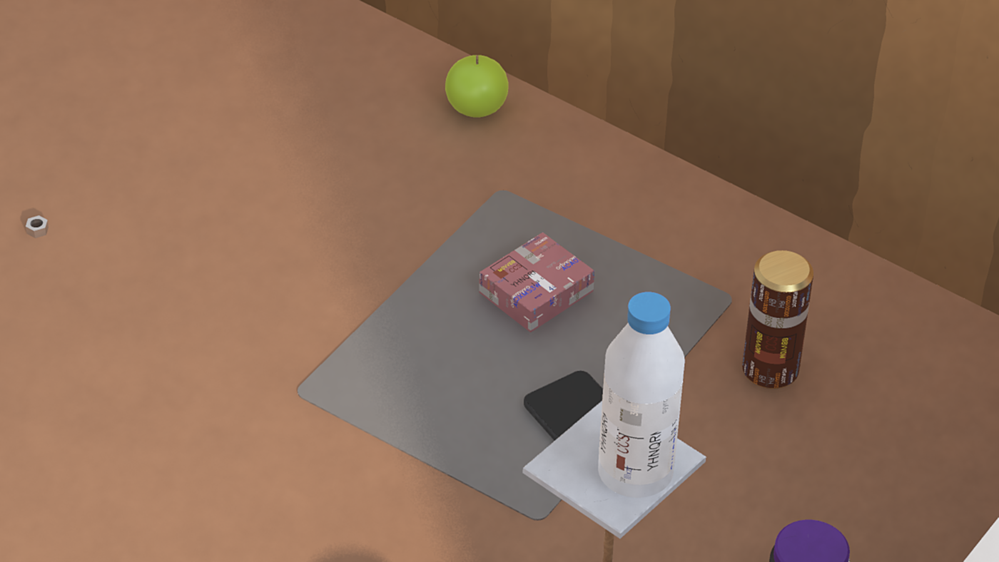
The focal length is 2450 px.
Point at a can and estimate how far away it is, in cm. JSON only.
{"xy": [777, 319], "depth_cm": 219.9}
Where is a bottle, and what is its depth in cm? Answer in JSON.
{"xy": [641, 401], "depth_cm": 177.4}
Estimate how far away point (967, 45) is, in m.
2.399
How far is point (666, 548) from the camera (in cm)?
213.1
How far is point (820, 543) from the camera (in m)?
2.012
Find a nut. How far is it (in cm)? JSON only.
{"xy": [36, 223], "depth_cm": 240.5}
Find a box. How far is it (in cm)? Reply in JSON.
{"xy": [536, 282], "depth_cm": 232.0}
